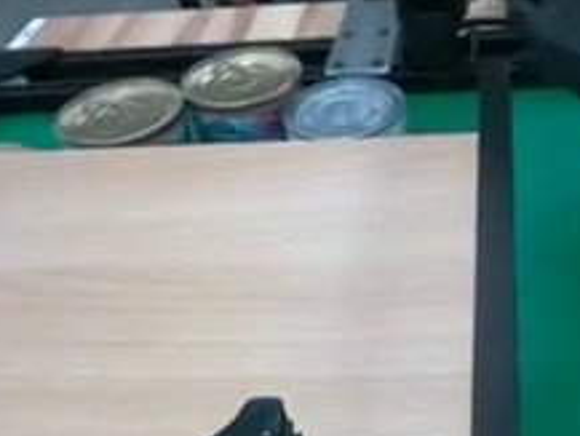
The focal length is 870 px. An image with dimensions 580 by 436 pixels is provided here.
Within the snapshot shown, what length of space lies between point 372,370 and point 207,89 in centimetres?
41.8

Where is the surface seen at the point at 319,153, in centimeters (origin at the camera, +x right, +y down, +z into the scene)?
(1.3, -2.4, 34.2)

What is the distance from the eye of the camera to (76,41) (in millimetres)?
833

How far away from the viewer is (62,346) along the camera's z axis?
28.3 cm

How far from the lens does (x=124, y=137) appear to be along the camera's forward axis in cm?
59.4

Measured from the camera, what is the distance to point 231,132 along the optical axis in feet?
2.02

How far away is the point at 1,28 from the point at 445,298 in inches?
115.37

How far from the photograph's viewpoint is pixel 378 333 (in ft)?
0.85

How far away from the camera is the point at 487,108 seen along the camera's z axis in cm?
27.3

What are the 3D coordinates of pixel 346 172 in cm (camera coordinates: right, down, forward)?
(2.2, -1.7, 32.9)

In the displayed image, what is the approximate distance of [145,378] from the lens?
0.865 ft

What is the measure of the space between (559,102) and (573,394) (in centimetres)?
29.2

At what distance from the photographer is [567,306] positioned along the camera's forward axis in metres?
0.46

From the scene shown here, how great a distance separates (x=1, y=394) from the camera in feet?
0.89

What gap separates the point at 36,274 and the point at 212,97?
1.073 feet

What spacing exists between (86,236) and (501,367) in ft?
0.61

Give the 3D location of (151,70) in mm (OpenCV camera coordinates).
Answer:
(-108, -118, 753)
